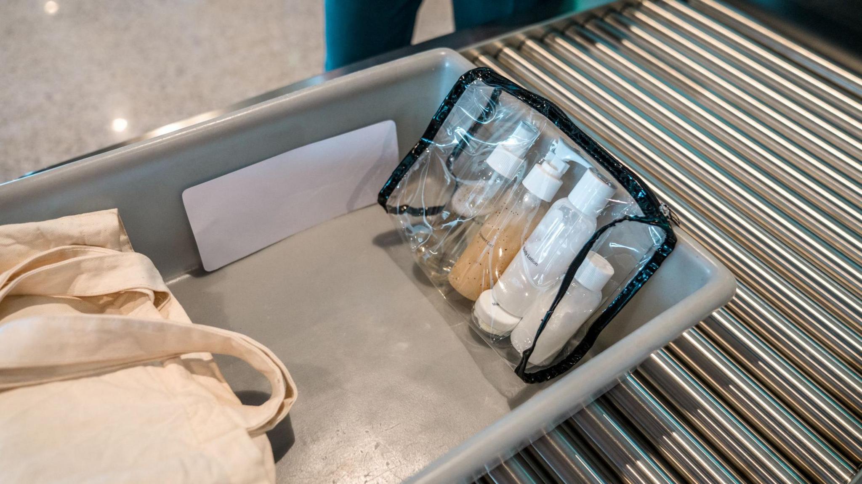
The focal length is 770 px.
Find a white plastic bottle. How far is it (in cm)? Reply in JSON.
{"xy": [546, 254], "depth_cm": 54.2}
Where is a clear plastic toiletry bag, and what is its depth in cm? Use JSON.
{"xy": [526, 223], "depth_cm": 57.6}
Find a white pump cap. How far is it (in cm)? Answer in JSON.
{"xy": [512, 151], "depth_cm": 58.6}
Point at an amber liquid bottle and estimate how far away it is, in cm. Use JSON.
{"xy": [507, 229], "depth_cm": 57.9}
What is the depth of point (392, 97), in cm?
66.3
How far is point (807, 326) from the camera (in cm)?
57.8
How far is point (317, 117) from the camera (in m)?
0.629
